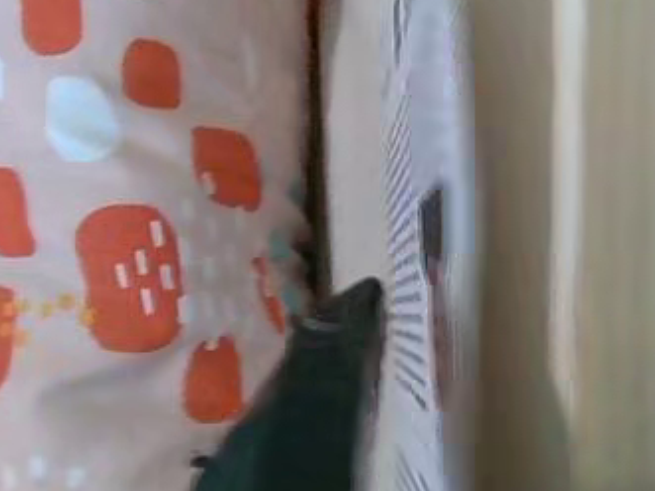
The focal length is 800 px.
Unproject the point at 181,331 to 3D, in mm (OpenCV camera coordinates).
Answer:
(-54, 32, 316)

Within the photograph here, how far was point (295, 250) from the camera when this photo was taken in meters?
0.36

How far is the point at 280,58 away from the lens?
0.35 metres

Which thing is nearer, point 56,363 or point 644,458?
point 644,458

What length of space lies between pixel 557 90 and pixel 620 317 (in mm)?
24

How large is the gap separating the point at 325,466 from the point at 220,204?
25.9 centimetres

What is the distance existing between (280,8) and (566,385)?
299mm

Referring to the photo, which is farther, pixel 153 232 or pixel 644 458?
pixel 153 232

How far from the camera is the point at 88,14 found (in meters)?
0.31

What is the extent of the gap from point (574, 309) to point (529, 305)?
0.01 meters

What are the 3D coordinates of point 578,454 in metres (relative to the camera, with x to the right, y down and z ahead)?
(0.024, 0.020, 0.076)

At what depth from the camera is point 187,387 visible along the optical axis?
12.48 inches

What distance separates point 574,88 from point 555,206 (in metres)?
0.01

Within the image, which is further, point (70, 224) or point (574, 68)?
point (70, 224)

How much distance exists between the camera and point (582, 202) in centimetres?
7.4

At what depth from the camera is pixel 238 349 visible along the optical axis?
0.33 meters

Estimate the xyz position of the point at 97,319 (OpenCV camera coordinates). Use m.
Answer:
(-0.083, 0.027, 0.310)

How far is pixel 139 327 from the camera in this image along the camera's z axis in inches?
12.27

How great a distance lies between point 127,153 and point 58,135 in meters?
0.03

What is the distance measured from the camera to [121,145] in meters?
0.31

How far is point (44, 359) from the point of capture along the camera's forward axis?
310mm
